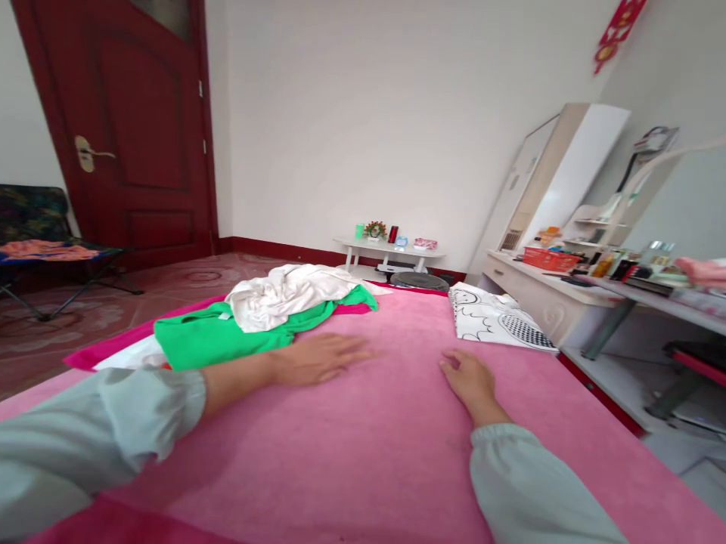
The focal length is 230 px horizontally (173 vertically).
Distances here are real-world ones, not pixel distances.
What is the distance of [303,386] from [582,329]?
793 millimetres

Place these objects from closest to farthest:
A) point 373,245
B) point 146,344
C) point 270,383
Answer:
point 270,383 → point 146,344 → point 373,245

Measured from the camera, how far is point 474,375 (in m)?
0.35

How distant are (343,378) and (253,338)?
0.583 feet

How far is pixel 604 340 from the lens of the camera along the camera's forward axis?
0.60m

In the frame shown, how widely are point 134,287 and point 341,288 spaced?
2.09m

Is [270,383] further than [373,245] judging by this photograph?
No

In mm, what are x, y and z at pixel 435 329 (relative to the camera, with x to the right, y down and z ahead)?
(179, 188, 560)

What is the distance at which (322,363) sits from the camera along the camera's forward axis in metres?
0.35

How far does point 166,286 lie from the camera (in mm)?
2046

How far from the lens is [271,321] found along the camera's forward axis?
46.0 centimetres

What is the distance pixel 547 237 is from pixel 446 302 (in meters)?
1.15

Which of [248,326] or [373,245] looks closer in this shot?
[248,326]

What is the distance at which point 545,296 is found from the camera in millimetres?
793

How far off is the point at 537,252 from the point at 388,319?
3.287 ft

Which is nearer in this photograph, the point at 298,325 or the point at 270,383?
the point at 270,383

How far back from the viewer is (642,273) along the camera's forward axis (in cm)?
65.1

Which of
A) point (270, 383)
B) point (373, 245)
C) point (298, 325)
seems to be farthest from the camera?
point (373, 245)

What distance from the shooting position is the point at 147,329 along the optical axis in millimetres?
442

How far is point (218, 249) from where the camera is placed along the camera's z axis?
3069 mm

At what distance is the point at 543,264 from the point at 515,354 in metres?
0.79

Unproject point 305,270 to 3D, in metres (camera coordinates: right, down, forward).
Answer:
(-0.165, -0.007, 0.702)

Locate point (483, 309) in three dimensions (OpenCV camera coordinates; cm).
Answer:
(34.1, 14.0, 62.8)
